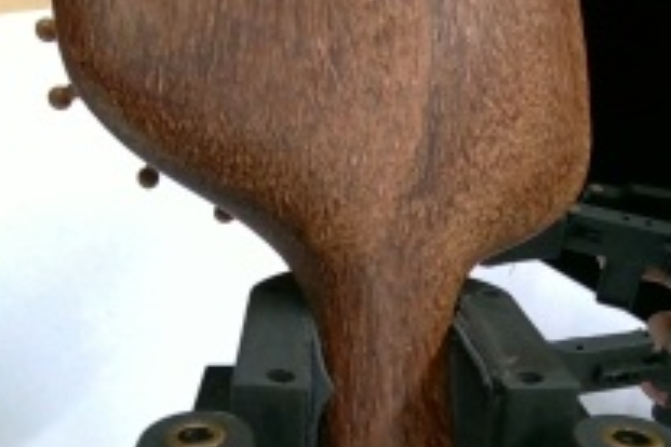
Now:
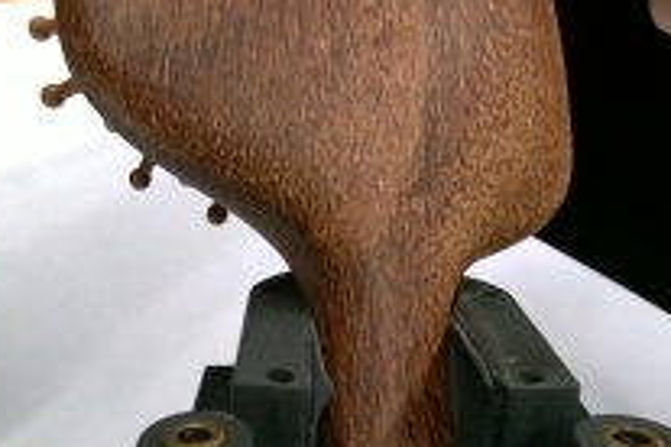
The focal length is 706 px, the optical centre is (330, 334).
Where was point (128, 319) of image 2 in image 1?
[124, 339]
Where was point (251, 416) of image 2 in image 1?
on the gripper
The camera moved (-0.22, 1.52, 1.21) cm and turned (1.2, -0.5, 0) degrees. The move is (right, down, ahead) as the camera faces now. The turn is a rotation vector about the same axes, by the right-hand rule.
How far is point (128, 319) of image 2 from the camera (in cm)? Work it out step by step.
In image 1: (124, 339)
Lens distortion: small
Corrected for the turn = (124, 339) rotated by (-1.2, 0.5, 0) degrees = (131, 354)
Disparity in y = 354 - 319 = 35 px
Pixels from centre = 354 - 334 = 20 px
Depth = (focal length * move down - pixels from centre * move ahead) / disparity = (706 * 1.52 - 20 * 1.21) / 35 = (1073.12 - 24.2) / 35 = 1048.92 / 35 = 30.0 cm
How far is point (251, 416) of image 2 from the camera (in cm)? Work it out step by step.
In image 1: it moves with the camera, so can't triangulate
Depth ≈ 7.8 cm
